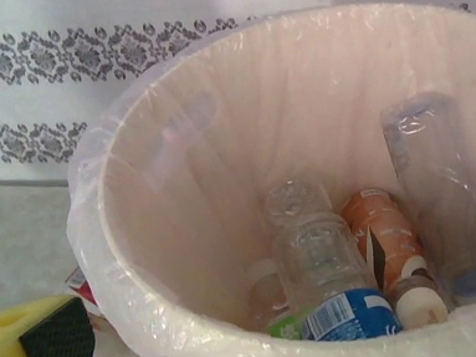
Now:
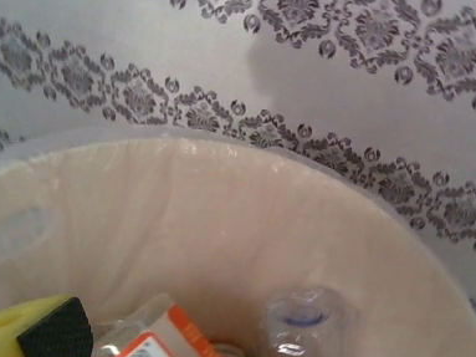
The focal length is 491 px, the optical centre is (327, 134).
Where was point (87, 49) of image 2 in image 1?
[183, 22]
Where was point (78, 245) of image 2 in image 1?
[239, 119]
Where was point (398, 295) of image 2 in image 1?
[474, 63]
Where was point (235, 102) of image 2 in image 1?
hidden
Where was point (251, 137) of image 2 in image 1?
hidden
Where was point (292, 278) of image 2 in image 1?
[396, 102]
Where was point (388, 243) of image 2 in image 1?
[453, 29]
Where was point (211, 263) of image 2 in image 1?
[333, 115]
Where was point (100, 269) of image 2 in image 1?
[257, 140]
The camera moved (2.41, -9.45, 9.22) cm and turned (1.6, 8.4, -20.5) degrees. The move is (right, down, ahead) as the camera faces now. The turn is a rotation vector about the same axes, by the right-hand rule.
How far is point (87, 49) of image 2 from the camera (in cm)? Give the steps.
Same point in image 1: (183, 22)
Lens distortion: small
Without the rotation = (183, 22) rotated by (-1.6, -8.4, 20.5) degrees = (153, -27)
Disparity in y = -27 − 49 = -76 px
Pixels from centre = -27 − 134 = -161 px
Depth = (focal length × move down − pixels from centre × move ahead) / disparity = (491 × (-9.45) − (-161) × 9.22) / (-76) = (-4639.95 − (-1484.42)) / (-76) = -3155.53 / (-76) = 41.5 cm
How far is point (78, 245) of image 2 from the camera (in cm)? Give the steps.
Same point in image 1: (239, 119)
Lens distortion: small
Without the rotation = (239, 119) rotated by (-1.6, -8.4, 20.5) degrees = (173, 88)
Disparity in y = 88 − 245 = -157 px
Pixels from centre = 88 − 134 = -46 px
Depth = (focal length × move down − pixels from centre × move ahead) / disparity = (491 × (-9.45) − (-46) × 9.22) / (-157) = (-4639.95 − (-424.12)) / (-157) = -4215.83 / (-157) = 26.9 cm
